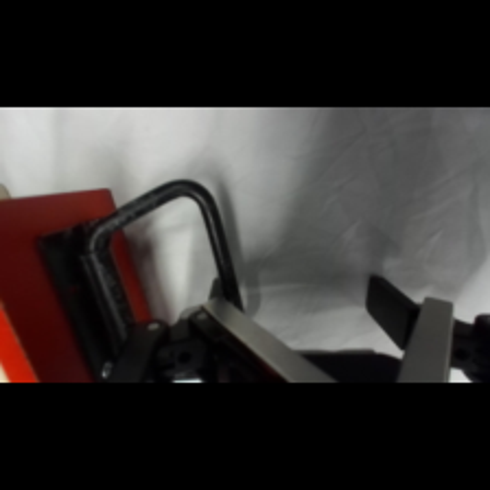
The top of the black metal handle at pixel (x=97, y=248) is 51 millimetres above the table.
